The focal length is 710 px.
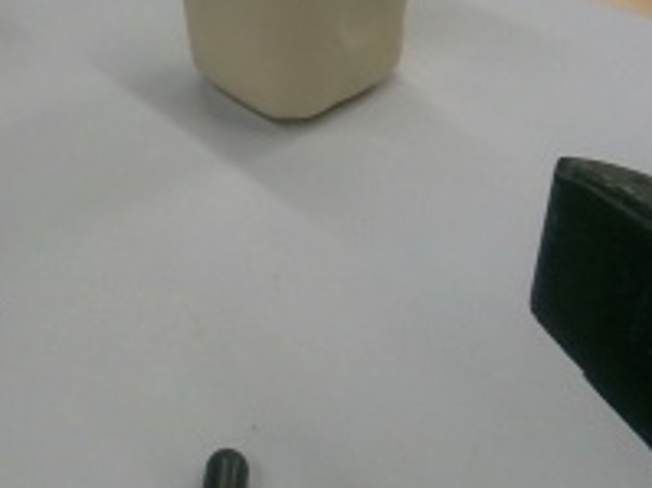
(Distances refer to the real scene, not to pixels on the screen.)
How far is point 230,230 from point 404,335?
7.7 cm

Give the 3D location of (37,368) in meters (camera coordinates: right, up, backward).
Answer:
(-0.092, -0.040, -0.217)

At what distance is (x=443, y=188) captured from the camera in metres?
0.288

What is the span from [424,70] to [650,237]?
0.289m

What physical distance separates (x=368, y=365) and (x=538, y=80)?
0.187 m

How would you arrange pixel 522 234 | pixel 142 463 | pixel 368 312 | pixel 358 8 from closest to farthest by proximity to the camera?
pixel 142 463, pixel 368 312, pixel 522 234, pixel 358 8

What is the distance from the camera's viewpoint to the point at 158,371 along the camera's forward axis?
0.718 ft

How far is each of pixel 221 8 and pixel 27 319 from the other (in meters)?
0.151

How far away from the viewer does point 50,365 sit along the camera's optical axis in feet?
0.718

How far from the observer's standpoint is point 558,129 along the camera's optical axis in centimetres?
31.9

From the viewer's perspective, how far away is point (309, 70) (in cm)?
29.6

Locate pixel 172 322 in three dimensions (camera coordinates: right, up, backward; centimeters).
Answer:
(-5.2, -2.6, -23.4)

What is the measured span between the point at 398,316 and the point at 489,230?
55mm

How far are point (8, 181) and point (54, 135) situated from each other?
3.6cm

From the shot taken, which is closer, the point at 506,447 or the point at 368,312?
the point at 506,447

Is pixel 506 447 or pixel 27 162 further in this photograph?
pixel 27 162

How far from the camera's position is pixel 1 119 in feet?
1.049

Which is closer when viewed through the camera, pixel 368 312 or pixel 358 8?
pixel 368 312

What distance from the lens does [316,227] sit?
0.884 ft

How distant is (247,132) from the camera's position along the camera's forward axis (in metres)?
0.314

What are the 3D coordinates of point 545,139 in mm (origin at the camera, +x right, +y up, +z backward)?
(89, 44, -314)

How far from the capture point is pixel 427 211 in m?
0.278

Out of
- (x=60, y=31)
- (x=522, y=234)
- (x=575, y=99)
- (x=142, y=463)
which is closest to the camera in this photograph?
(x=142, y=463)
